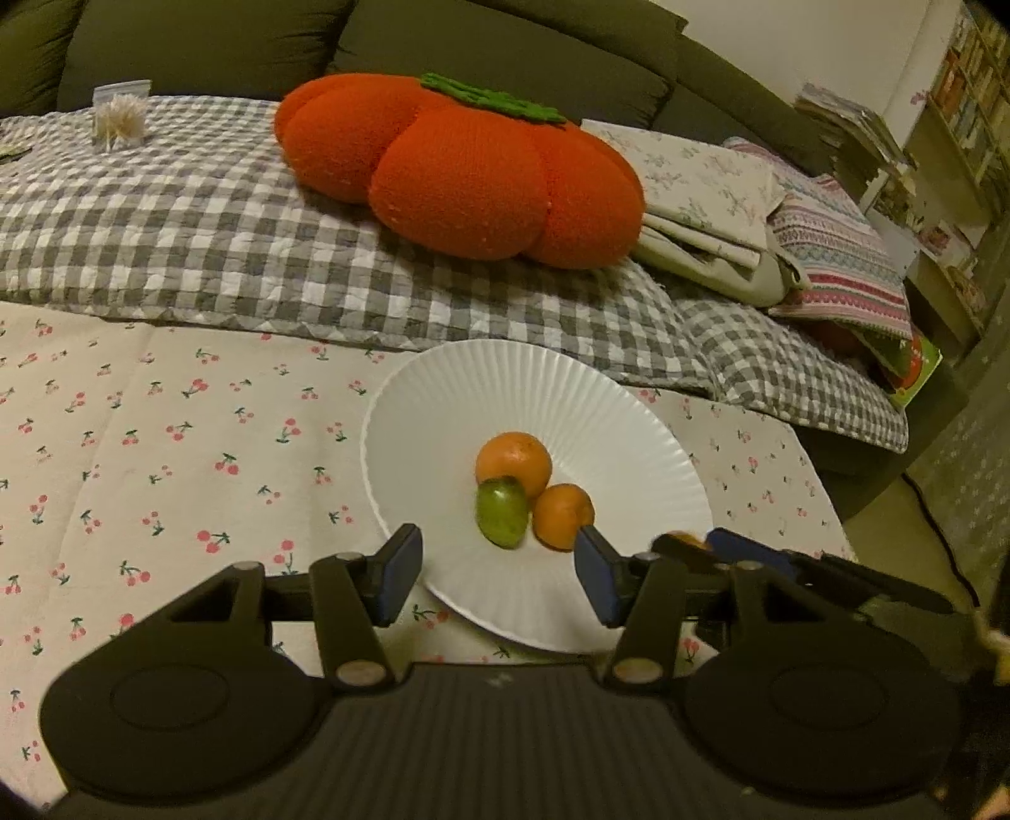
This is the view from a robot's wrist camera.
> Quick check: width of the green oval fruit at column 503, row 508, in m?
0.028 meters
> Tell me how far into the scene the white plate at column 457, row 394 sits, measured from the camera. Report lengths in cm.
29.0 centimeters
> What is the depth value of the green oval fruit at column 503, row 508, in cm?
23.5 centimeters
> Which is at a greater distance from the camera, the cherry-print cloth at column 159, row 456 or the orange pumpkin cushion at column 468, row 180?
The orange pumpkin cushion
